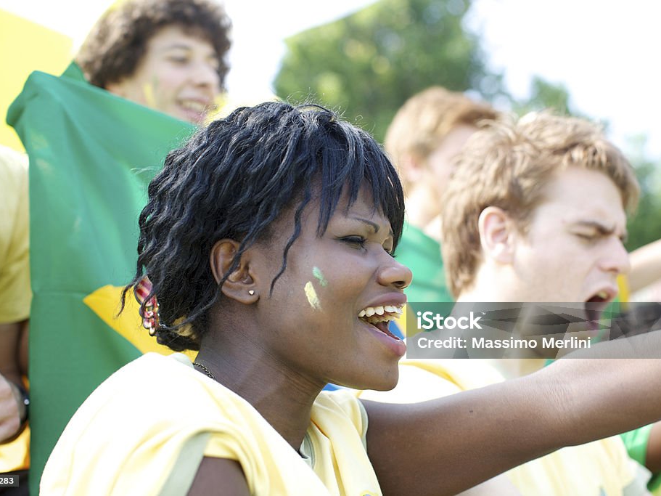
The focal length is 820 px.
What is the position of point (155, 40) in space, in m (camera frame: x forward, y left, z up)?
(3.53, 0.76, 0.90)

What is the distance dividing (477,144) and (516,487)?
135 cm

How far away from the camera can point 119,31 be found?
11.5 ft

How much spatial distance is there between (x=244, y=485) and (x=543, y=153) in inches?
73.3

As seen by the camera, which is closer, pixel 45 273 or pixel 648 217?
pixel 45 273

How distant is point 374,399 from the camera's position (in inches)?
82.4

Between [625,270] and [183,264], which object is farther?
[625,270]

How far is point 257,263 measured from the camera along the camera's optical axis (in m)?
1.57

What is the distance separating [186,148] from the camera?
167cm

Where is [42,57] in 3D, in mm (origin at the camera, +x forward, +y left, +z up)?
(3098, 1093, 724)

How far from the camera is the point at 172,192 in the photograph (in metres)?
1.61

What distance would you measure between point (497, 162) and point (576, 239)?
1.28 ft

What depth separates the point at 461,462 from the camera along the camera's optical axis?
1717mm

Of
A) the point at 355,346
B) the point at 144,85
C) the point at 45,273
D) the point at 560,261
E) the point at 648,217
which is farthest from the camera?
the point at 648,217

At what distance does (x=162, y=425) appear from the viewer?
3.97 ft

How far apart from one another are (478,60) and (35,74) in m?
20.8

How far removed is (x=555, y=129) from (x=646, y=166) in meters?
22.3

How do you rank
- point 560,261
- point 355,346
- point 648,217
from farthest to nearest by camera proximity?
point 648,217, point 560,261, point 355,346

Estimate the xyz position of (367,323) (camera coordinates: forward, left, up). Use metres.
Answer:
(1.57, -0.07, -0.15)

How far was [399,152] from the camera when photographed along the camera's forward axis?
4.32 m

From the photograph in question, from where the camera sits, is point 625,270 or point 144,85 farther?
point 144,85

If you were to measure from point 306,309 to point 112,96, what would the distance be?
1.39 meters

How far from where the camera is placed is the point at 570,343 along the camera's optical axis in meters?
2.17
